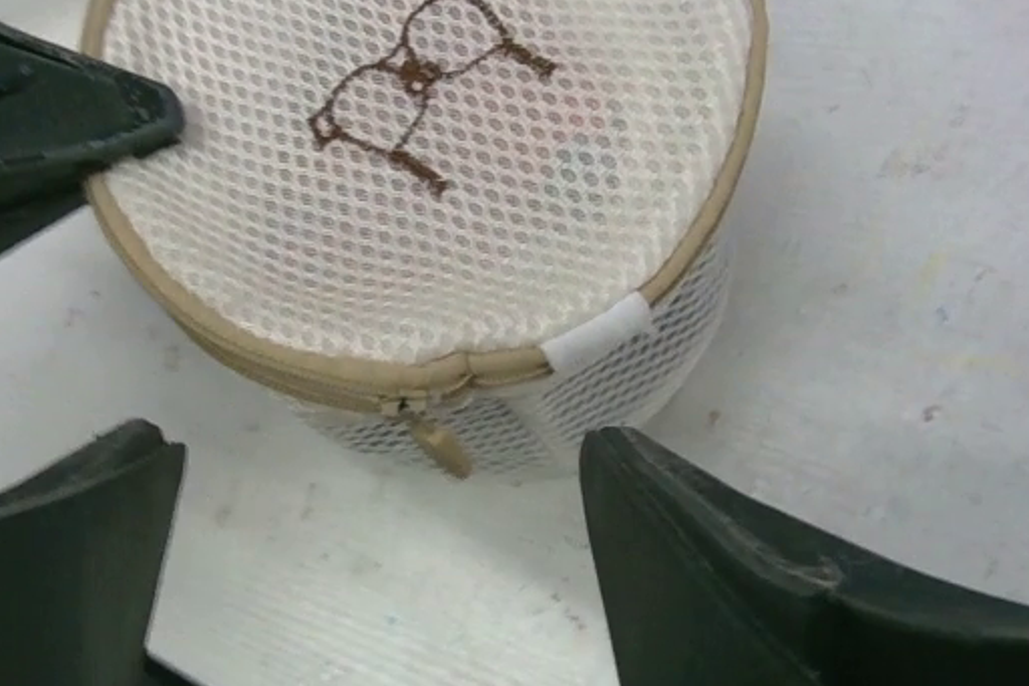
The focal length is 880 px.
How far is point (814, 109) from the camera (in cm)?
29.6
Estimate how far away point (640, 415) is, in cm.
25.3
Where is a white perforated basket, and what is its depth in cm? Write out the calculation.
Position in the image: (451, 31)
Opposite edges: (125, 163), (740, 163)
Apparent size = 740 - 125 = 615 px
Physical size ≈ 14.0 cm
Depth = focal length · physical size / apparent size = 880 · 14.0 / 615 = 20.0 cm
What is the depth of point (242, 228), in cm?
20.0
